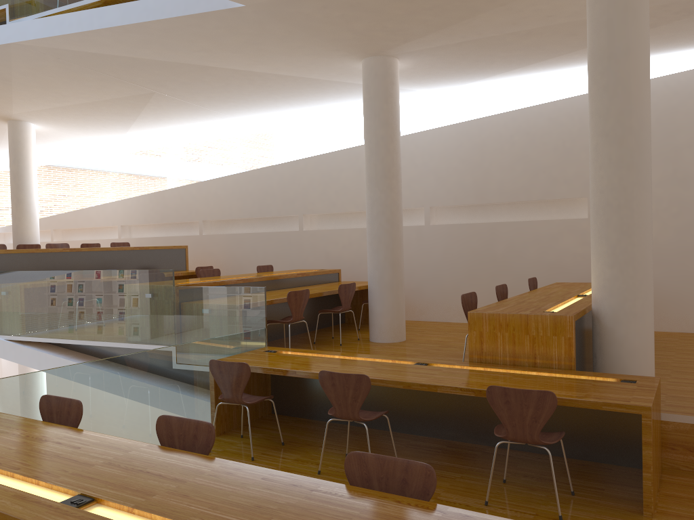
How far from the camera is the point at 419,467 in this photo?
224 cm

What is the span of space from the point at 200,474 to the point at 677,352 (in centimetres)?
511

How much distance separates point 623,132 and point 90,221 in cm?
1087

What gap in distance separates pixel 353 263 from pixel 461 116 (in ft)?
8.82

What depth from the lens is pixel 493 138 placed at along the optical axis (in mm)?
8058

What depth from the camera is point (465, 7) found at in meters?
5.32

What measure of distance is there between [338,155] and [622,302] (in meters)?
5.71

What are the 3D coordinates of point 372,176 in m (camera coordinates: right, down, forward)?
(0.29, -0.96, 6.87)

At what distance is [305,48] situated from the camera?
6596 millimetres

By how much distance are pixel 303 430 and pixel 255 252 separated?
5634 millimetres

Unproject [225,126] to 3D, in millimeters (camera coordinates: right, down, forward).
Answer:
(-2111, -2311, 10431)

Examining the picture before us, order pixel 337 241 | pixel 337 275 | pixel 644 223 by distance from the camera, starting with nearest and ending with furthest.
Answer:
pixel 644 223
pixel 337 275
pixel 337 241

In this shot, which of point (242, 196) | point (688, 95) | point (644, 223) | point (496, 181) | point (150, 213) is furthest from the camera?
point (150, 213)

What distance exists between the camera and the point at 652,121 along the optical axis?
7085mm

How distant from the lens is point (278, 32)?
240 inches

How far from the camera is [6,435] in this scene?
119 inches

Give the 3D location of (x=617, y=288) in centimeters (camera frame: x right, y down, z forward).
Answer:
(197, 21, 438)

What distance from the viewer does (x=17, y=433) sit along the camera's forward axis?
120 inches

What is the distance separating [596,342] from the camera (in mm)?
4541

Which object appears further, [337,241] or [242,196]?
[242,196]

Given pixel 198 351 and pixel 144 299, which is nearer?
pixel 198 351

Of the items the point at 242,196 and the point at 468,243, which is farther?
the point at 242,196

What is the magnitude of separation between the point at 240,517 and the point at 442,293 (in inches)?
265
